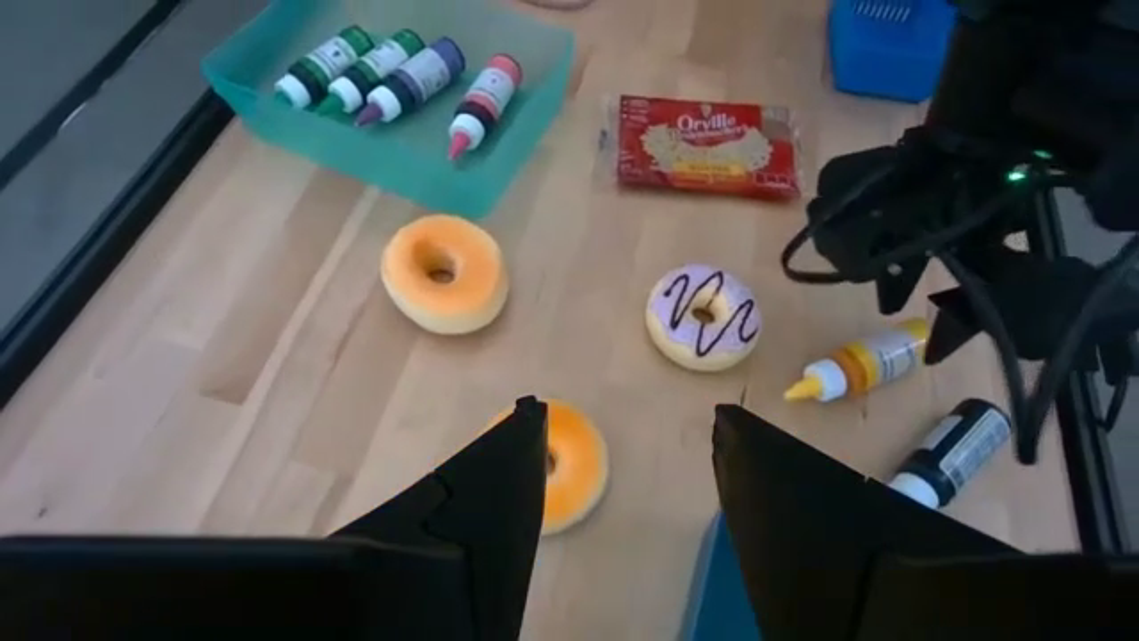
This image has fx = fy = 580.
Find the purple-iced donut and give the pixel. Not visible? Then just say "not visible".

(705, 319)

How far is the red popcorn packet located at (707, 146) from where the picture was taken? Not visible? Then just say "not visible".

51.4 centimeters.

